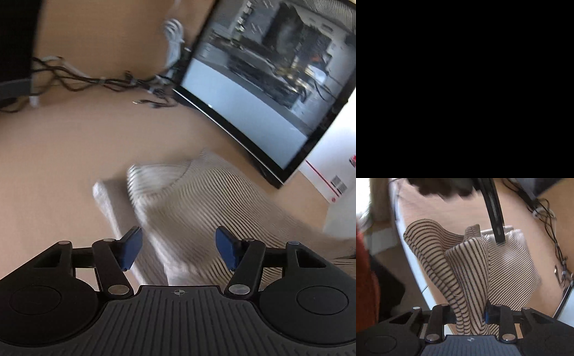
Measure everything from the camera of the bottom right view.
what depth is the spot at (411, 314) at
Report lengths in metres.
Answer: 0.086 m
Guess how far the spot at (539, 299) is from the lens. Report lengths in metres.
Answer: 0.383 m
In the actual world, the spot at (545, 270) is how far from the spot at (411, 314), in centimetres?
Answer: 49.2 cm
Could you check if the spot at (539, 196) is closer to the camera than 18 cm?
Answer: no
